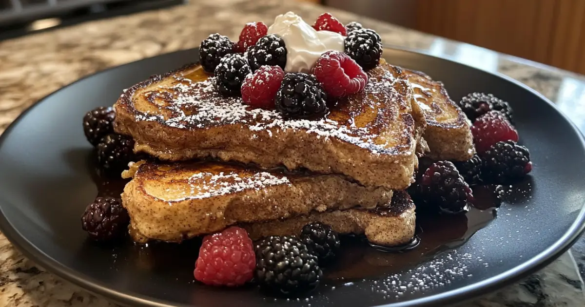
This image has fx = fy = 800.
From where this photo was taken, how far away is the bottom slice of french toast at pixel (231, 196)?
The camera is 28.5 cm from the bottom slice of french toast at pixel (231, 196).

How far back from the lens is the blackberry at pixel (286, 265)?
Around 25.9 cm.

Am I right that the blackberry at pixel (286, 265) is wider than 6 cm?
no

What size is the french toast at pixel (273, 137) along its longest edge?
I'd guess 11.6 cm.

